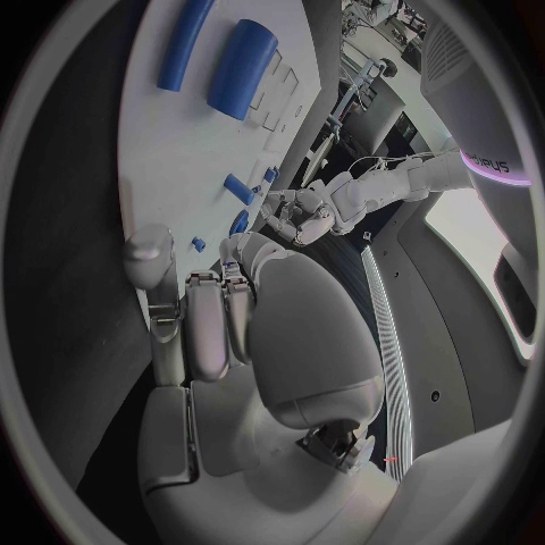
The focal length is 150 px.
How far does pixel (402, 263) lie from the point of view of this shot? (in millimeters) about 1531 mm
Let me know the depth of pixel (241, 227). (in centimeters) about 33.8 cm
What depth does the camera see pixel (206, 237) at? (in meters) about 0.211 m
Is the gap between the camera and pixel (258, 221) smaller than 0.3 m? nope
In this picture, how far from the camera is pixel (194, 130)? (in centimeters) about 9.6 cm
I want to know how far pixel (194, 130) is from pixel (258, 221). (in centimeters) about 50.1 cm
